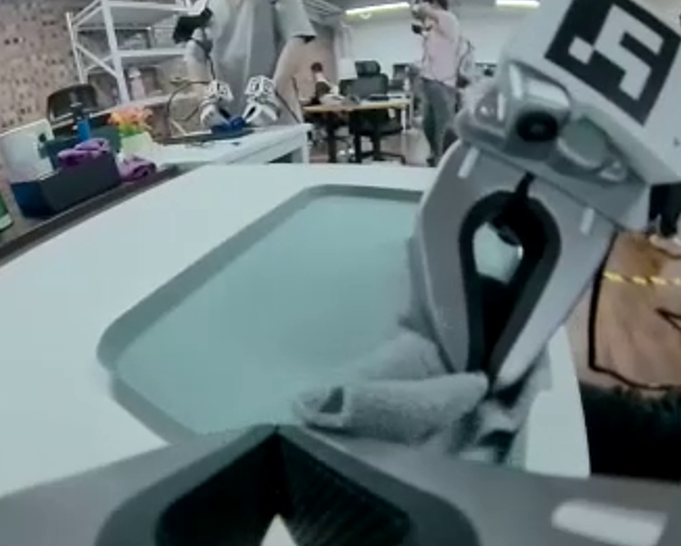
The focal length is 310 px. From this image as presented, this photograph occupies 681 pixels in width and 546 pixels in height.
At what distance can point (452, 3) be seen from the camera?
4033 millimetres

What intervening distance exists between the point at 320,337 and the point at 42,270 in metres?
0.34

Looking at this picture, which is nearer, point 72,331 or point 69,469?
point 69,469

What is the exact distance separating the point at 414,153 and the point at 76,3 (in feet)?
11.19

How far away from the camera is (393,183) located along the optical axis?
17.50 inches

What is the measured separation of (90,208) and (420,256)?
680 mm

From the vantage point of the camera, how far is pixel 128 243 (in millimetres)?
308

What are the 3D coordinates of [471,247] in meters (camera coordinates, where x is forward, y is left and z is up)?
(0.149, -0.061, 0.011)

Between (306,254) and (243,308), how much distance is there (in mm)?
87

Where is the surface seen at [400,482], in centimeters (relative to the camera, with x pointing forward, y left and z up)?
(6.8, -1.6, -4.9)

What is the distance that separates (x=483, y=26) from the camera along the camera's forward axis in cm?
409.9

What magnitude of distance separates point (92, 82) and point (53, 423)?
10.127ft

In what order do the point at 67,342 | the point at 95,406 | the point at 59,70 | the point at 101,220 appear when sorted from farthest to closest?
the point at 59,70, the point at 101,220, the point at 67,342, the point at 95,406

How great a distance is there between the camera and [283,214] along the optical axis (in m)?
0.34

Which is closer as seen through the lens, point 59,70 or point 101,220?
point 101,220

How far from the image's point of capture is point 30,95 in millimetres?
1439

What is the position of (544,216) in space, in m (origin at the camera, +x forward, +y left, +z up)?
(0.143, -0.097, 0.026)

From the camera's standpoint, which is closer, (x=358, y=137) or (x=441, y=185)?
(x=441, y=185)

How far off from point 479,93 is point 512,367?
12.6cm

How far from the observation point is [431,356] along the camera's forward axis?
147 mm

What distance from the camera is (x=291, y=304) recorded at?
221 millimetres

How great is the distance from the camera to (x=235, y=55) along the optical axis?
0.95 metres

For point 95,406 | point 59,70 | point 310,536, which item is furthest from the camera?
point 59,70
